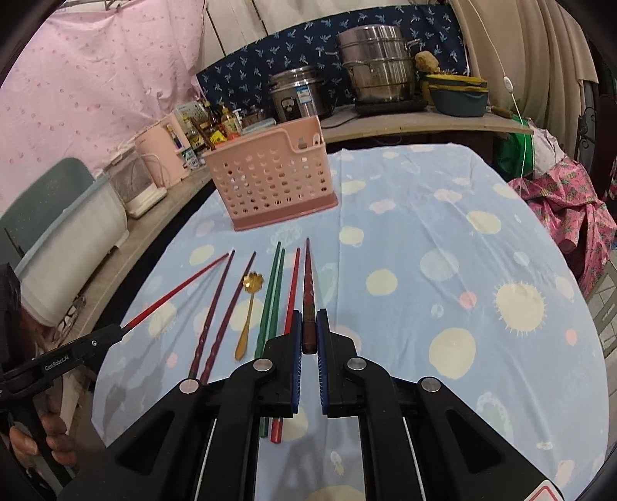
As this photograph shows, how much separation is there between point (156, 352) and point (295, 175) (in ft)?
1.06

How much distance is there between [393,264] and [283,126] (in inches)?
10.71

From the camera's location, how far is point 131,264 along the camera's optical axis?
0.39 meters

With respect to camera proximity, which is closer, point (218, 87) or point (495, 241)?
point (495, 241)

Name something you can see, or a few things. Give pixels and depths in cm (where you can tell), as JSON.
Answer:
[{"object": "light blue cloth", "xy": [424, 270], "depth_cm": 23.9}, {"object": "gold spoon", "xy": [249, 308], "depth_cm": 27.1}, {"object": "dark brown chopstick", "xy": [309, 278]}]

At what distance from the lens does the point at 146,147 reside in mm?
604

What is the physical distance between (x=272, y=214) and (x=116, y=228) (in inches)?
16.78

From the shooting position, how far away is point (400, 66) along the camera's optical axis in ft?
1.95

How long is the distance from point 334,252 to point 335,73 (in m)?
1.12

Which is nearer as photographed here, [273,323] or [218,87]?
[273,323]

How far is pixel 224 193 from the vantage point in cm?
35.8

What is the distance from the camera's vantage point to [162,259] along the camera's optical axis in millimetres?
422

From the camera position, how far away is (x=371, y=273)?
25.8cm

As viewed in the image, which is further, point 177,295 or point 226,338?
point 177,295

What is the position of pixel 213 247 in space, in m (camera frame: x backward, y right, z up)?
(-0.391, -0.168, 0.020)

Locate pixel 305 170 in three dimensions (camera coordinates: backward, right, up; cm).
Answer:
(-34.2, -0.7, 13.2)

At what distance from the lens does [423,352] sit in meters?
0.18

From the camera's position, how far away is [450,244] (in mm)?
252
